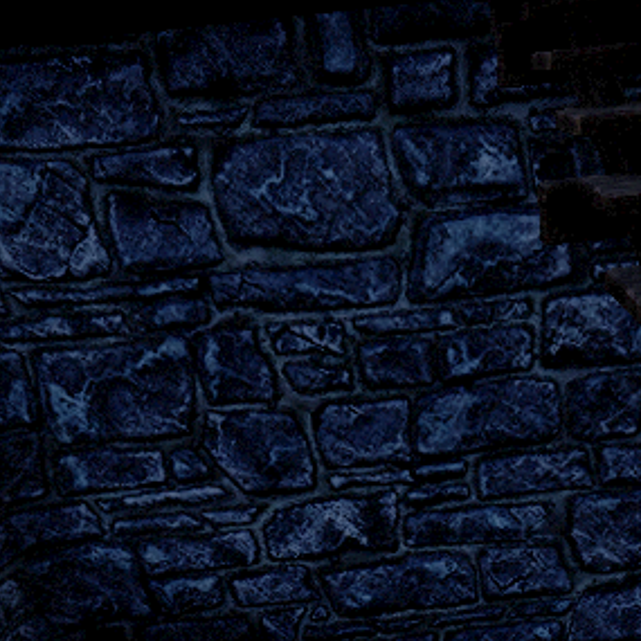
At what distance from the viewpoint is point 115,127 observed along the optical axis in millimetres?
4965

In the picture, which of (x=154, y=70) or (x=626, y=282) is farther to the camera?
(x=154, y=70)

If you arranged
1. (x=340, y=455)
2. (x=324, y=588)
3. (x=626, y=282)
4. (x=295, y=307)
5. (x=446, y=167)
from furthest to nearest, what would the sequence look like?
(x=324, y=588)
(x=340, y=455)
(x=295, y=307)
(x=446, y=167)
(x=626, y=282)

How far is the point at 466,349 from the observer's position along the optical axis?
205 inches

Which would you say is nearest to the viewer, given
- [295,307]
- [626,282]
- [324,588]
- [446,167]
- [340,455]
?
[626,282]

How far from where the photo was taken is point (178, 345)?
5.41 meters

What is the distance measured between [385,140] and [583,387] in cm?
231

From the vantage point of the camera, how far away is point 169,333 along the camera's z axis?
17.7 ft

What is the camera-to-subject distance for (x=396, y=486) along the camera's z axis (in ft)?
18.4

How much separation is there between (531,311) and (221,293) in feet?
7.26

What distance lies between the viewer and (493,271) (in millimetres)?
4998

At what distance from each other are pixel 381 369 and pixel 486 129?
1835mm

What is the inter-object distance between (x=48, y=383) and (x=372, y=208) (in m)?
2.72

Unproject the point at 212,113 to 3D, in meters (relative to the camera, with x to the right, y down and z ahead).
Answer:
(-0.65, -1.30, 4.87)

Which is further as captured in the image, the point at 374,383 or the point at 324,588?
the point at 324,588

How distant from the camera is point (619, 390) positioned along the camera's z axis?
5.18 m

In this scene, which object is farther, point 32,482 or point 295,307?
point 32,482

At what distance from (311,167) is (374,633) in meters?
3.97

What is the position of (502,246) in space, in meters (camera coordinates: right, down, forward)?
(1.29, -0.51, 4.94)

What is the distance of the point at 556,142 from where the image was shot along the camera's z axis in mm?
4689

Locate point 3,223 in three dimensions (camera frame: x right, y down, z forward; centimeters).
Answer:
(-208, -62, 525)

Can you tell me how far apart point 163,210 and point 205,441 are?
1.76 meters

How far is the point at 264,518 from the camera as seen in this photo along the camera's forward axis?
19.1 feet
